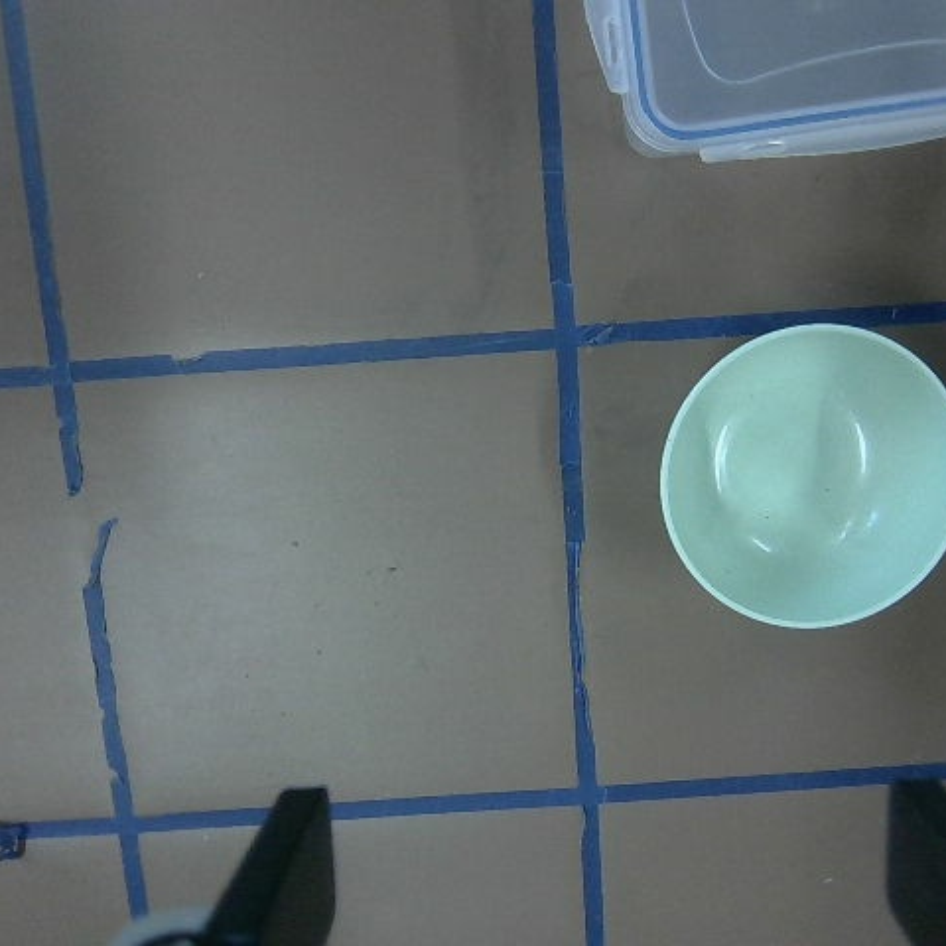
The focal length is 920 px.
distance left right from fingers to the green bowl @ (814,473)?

right by 12.4 centimetres

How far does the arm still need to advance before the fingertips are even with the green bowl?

29.5 centimetres

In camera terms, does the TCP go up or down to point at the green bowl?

up

